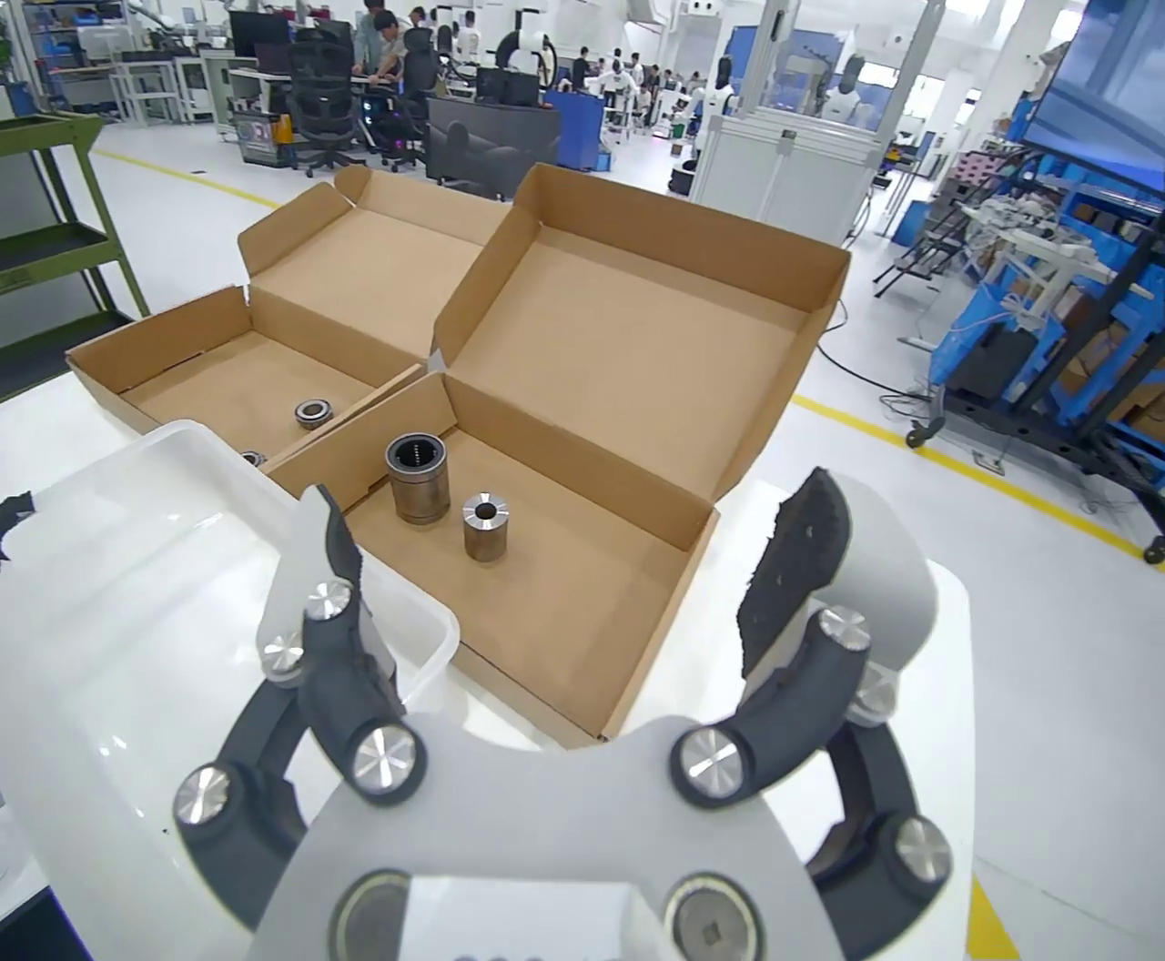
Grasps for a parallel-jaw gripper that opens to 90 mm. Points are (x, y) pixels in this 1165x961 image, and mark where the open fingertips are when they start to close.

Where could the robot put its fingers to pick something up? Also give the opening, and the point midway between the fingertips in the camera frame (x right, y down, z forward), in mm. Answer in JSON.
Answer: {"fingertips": [[452, 533], [520, 529]], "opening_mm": 58, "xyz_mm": [-71, 58, 380]}

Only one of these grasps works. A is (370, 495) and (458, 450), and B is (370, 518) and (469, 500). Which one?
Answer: A

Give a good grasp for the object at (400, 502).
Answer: [[379, 483], [460, 469]]

